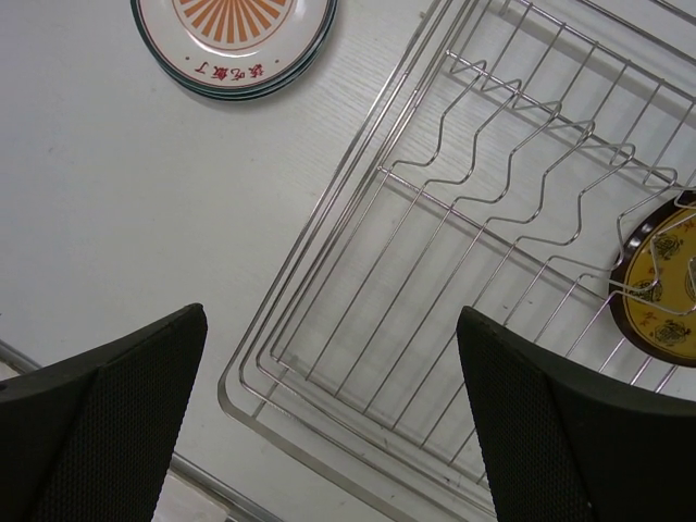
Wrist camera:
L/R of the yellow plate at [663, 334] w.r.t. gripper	Right
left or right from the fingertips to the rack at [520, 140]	Right
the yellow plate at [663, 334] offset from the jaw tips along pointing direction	7.6 cm
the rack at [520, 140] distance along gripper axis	23.9 cm
